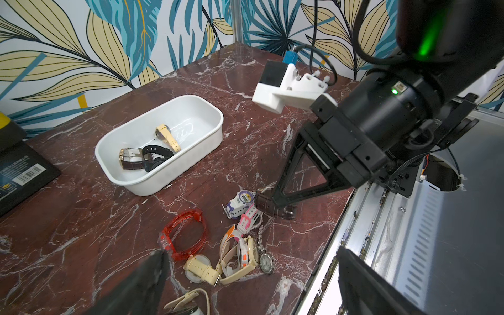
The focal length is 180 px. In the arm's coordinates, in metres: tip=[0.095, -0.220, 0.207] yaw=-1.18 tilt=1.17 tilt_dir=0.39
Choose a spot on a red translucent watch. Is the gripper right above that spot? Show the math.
Red translucent watch: pixel (195, 214)
Going straight down, the gripper lands at: (251, 293)
Offset right in the picture ≈ -0.100 m
Offset up in the picture ≈ 0.105 m
Picture right, in the arm's axes = (cos(yaw), sin(yaw)) = (cos(-1.18), sin(-1.18)) = (0.381, -0.925)
Picture up, in the arm's axes = (-sin(yaw), cos(yaw)) = (0.925, 0.381)
Move = offset right * picture right + offset up * picture up = -0.100 * (0.381, -0.925) + 0.105 * (0.925, 0.381) = (0.059, 0.133) m
New position = tip + move = (0.095, -0.220) + (0.059, 0.133) = (0.154, -0.087) m
Length of the move = sqrt(0.059^2 + 0.133^2) = 0.145 m
Lined up (within 0.02 m)? 0.145 >= 0.02, so no
